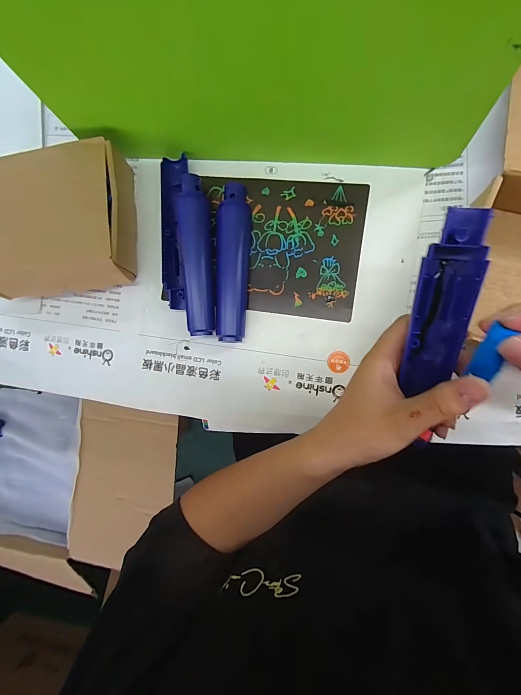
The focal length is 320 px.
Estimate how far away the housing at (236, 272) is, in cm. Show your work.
Edge pixels: (234, 181), (233, 342)
Actual size ≈ 17.4 cm
Size in pixels = √((234 - 233)² + (342 - 181)²) = 161 px
Depth = focal length · actual size / size in pixels = 320 · 17.4 / 161 = 34.6 cm
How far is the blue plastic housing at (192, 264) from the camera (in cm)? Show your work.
Edge pixels: (189, 173), (203, 335)
Actual size ≈ 17.5 cm
Size in pixels = √((203 - 189)² + (335 - 173)²) = 163 px
Depth = focal length · actual size / size in pixels = 320 · 17.5 / 163 = 34.4 cm
